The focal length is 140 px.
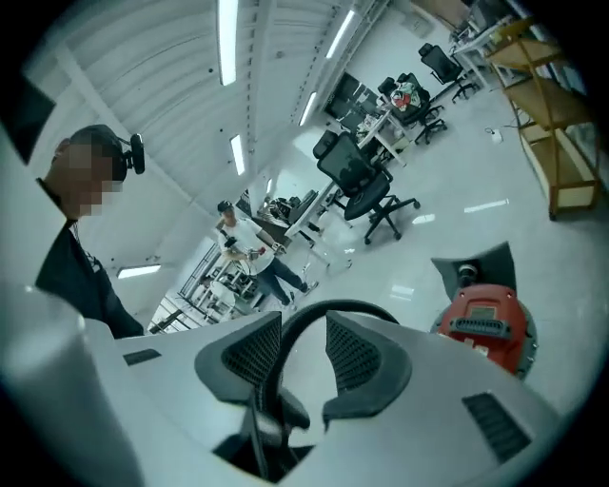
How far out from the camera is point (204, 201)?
10.267 feet

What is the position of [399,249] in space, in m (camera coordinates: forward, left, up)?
(1.077, -0.821, -0.071)

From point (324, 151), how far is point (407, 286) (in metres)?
1.512

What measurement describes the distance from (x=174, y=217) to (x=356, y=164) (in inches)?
139.44

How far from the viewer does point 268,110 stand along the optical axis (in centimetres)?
268.9

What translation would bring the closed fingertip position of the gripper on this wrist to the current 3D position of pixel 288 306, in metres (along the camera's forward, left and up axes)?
(2.054, 0.194, -0.984)

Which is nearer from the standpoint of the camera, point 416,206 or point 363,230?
point 416,206

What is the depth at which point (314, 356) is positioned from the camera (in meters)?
1.045

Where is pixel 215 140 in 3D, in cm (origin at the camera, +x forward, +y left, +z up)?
(214.2, 161.2, 189.8)

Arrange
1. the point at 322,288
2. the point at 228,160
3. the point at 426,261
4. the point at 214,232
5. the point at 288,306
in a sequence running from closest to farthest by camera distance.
the point at 426,261, the point at 322,288, the point at 288,306, the point at 228,160, the point at 214,232

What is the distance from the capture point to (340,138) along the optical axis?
1.279 m

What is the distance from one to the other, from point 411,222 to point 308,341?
1.492m

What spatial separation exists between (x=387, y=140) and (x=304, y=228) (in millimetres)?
2790

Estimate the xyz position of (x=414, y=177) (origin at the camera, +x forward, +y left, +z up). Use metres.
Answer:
(1.455, -1.420, 0.805)

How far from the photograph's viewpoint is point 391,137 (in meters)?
2.303

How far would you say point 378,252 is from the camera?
1.298 meters

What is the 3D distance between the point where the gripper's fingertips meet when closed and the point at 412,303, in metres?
0.960

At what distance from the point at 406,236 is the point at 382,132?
2.633 meters

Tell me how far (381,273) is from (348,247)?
0.788 metres

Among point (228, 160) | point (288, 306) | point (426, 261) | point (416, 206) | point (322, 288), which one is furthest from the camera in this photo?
point (228, 160)

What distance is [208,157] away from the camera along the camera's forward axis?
2325 millimetres

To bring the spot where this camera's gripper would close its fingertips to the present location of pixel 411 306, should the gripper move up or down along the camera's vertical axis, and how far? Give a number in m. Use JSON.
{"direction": "down", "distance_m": 0.340}

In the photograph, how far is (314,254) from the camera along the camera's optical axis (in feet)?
6.504

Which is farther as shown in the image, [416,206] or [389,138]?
[389,138]

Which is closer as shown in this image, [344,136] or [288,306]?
[344,136]

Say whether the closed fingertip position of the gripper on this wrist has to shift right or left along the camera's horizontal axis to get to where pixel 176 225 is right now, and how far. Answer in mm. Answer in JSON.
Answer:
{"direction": "left", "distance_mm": 2906}

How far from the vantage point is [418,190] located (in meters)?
1.266
